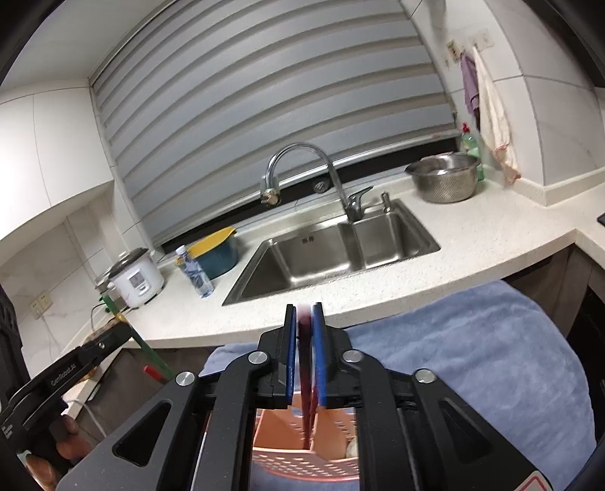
What's the depth to the spot at (286, 290)?
a: 0.558 meters b: 0.104 meters c: 0.319 meters d: 0.182 meters
-> a
What's the depth to the dark red chopstick at (304, 325)?
a: 0.064 meters b: 0.112 meters
-> b
What's the depth to the towel at (454, 359)?
a: 0.376 meters b: 0.266 meters
-> b
What's the depth to the spot at (305, 148)?
a: 0.315 meters b: 0.067 meters c: 0.684 meters d: 0.145 meters
-> c
What's the depth to the spot at (387, 297)?
a: 0.850 meters b: 0.399 meters
-> b
What's the depth to the spot at (314, 451)?
a: 0.687 meters b: 0.234 meters c: 0.137 meters d: 0.401 meters
-> c
For this image, determine the depth of the spot at (340, 240).
a: 0.879 meters b: 0.446 meters
-> a
